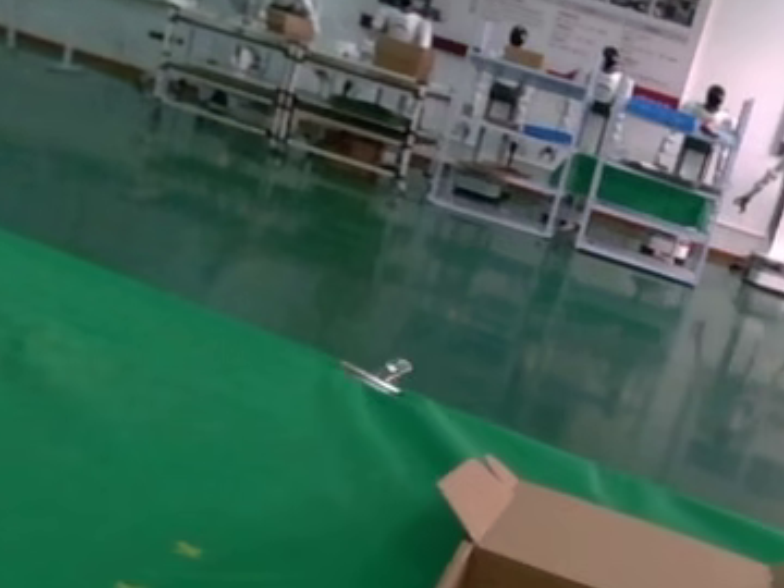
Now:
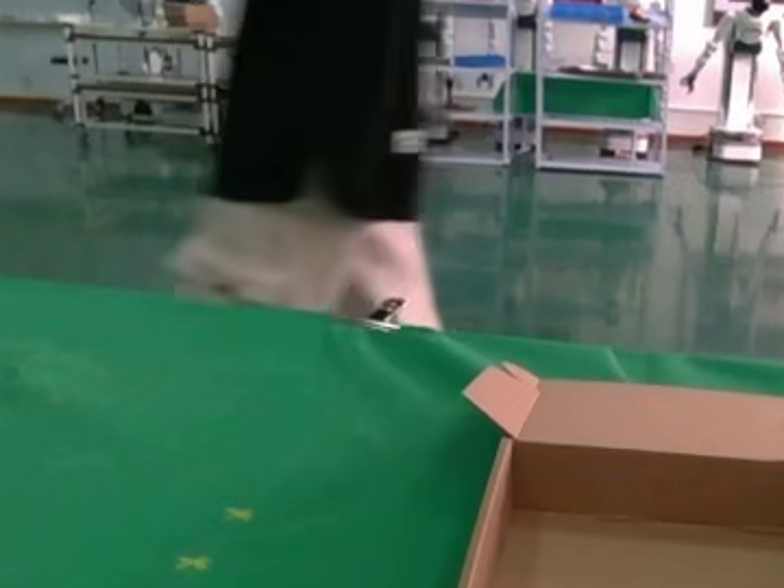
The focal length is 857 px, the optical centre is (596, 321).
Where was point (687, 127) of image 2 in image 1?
[729, 245]
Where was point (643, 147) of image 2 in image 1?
[683, 253]
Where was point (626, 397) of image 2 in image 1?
[597, 524]
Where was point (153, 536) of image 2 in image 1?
[97, 553]
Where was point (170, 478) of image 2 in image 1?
[132, 494]
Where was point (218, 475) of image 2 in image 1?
[179, 504]
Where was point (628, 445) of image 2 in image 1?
[585, 579]
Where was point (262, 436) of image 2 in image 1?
[233, 473]
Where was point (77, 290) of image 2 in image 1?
[102, 275]
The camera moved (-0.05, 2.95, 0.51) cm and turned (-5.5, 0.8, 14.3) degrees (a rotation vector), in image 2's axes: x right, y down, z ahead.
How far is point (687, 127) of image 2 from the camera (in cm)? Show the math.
In image 1: (729, 245)
Lens distortion: small
Without the rotation = (729, 245) rotated by (5.5, -0.8, -14.3) degrees = (685, 133)
Parallax in y = 133 − 127 = 6 px, too small to triangulate
Estimated depth ≈ 561.3 cm
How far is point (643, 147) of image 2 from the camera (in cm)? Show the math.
In image 1: (683, 253)
Lens distortion: small
Without the rotation = (683, 253) rotated by (5.5, -0.8, -14.3) degrees = (642, 152)
Parallax in y = 152 − 147 = 5 px, too small to triangulate
Estimated depth ≈ 522.9 cm
